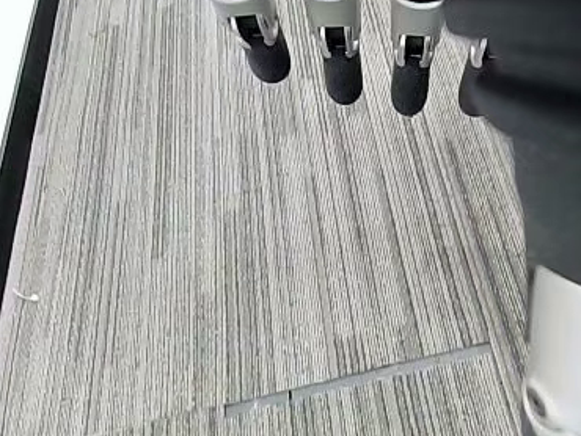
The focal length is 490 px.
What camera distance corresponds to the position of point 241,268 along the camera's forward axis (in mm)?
645

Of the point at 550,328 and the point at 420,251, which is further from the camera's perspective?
the point at 420,251

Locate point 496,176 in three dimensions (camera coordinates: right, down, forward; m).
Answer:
(0.248, -0.051, 0.561)

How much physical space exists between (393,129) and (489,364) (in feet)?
1.077

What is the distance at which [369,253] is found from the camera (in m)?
0.582

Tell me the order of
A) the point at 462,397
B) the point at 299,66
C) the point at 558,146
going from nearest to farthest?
the point at 558,146 < the point at 462,397 < the point at 299,66

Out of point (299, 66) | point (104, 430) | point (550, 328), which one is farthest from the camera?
point (299, 66)

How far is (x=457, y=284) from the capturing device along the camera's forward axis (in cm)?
52.3

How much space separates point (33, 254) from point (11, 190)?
0.146 m

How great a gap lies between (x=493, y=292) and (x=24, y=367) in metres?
0.601

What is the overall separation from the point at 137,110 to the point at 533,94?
0.868 metres

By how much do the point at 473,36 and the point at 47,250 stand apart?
2.690 ft

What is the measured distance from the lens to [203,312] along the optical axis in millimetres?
637

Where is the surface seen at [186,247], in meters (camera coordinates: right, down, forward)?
(-0.136, 0.039, 0.695)

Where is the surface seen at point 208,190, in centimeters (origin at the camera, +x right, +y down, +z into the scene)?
(-11.3, -3.9, 72.7)

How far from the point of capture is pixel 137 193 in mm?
777

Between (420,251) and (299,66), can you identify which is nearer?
(420,251)

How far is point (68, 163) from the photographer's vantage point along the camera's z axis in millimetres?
866

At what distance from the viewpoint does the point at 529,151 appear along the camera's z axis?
0.204ft

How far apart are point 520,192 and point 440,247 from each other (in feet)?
1.638

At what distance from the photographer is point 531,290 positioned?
0.083m

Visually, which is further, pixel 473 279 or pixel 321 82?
pixel 321 82

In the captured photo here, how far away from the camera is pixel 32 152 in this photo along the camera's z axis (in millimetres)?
913
